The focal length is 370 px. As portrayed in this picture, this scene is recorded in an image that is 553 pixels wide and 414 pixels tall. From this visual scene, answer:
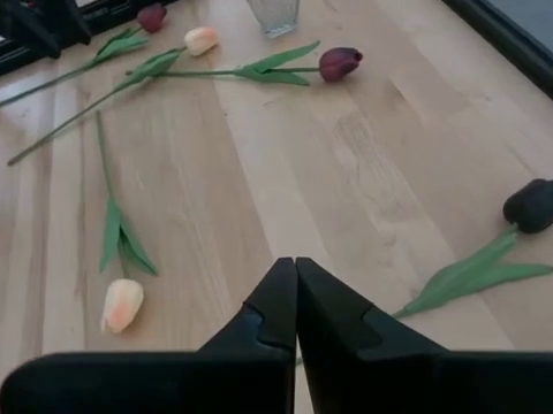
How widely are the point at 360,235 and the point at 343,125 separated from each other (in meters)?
0.130

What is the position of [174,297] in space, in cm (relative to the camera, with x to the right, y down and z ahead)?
(-9.4, 8.3, 33.8)

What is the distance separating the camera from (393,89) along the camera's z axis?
1.349ft

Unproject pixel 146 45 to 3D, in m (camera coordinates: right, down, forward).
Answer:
(-0.200, -0.249, 0.563)

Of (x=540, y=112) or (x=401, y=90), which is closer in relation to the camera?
(x=540, y=112)

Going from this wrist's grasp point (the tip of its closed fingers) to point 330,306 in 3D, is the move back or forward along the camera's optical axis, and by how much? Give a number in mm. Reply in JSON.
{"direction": "back", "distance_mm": 34}

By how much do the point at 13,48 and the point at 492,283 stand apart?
0.781 metres

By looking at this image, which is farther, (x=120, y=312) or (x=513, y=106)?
(x=513, y=106)

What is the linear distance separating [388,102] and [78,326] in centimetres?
38.5

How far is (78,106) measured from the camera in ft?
1.712

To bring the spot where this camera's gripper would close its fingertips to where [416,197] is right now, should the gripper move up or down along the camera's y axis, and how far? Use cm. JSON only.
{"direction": "up", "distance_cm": 2.8}

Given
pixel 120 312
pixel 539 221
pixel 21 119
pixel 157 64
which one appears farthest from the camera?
pixel 21 119

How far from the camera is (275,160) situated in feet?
1.297

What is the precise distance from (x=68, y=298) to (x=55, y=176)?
0.580 ft

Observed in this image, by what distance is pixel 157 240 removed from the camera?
374 millimetres

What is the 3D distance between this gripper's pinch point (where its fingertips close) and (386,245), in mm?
231

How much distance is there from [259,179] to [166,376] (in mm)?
355

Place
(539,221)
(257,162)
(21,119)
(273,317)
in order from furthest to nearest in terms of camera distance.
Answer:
1. (21,119)
2. (257,162)
3. (539,221)
4. (273,317)

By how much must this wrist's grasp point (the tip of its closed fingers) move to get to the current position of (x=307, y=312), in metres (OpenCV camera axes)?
(0.001, 0.005, -0.023)

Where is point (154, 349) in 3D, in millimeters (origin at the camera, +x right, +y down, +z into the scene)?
(-106, 124, 317)

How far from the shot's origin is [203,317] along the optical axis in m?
0.322

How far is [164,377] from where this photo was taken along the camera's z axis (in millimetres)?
34

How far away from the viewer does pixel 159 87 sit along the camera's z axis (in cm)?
50.2

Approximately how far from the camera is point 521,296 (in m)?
0.280

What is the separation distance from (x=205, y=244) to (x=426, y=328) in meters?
0.205

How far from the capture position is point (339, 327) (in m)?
0.067

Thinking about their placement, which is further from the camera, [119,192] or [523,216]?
[119,192]
